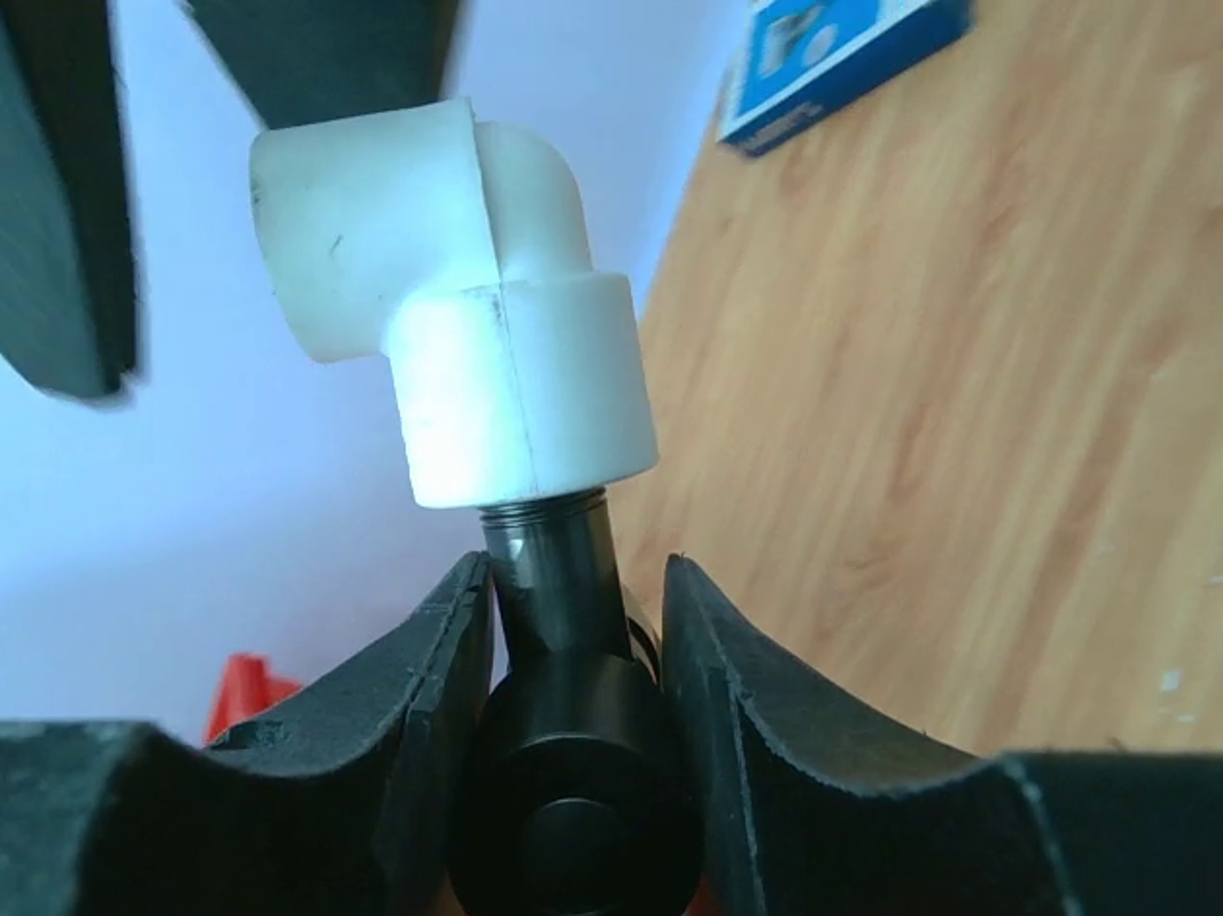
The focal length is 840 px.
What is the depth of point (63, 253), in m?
0.092
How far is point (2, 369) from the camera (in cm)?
57.7
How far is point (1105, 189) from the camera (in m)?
0.362
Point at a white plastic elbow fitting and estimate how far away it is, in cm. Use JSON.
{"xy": [416, 202], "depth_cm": 10.8}
